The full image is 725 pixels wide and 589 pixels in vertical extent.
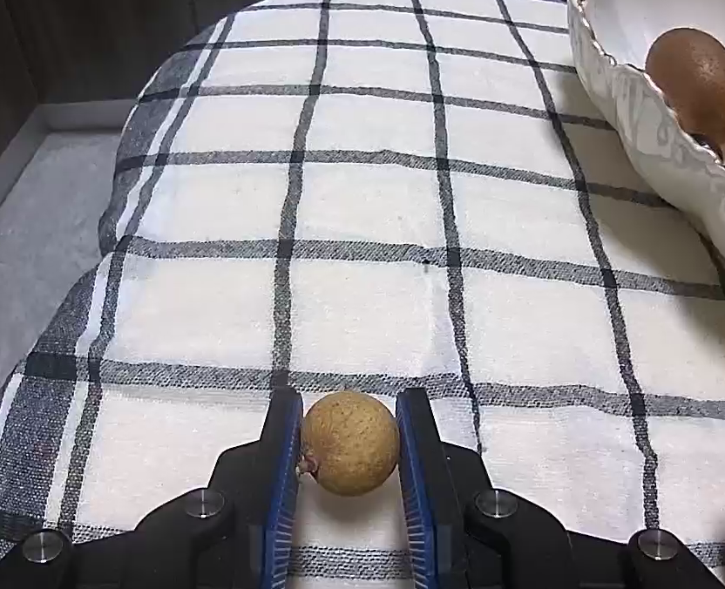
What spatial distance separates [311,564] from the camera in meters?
0.126

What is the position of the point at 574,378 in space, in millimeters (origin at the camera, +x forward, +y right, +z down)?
(162, 68, 28)

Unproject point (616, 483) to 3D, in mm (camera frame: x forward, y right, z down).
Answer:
(141, 76, 57)

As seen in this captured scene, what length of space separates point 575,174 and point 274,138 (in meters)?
0.136

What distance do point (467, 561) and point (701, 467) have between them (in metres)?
0.121

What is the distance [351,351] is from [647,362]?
102mm

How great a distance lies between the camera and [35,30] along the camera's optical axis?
76.8 centimetres

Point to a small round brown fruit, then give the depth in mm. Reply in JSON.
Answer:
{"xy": [350, 441], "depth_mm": 108}

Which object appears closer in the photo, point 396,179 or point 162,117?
point 396,179

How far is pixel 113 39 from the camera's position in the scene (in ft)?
2.632

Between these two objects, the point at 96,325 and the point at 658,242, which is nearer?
the point at 96,325

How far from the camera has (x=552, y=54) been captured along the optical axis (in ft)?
0.960

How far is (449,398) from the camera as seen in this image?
157mm

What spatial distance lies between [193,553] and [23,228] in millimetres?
976

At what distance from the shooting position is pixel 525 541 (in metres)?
0.070

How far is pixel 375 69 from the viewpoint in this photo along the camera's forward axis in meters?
0.267

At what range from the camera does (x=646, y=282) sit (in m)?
0.188

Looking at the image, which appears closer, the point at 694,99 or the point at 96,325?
the point at 96,325

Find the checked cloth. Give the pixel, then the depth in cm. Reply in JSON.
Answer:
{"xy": [355, 217], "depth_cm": 20.0}
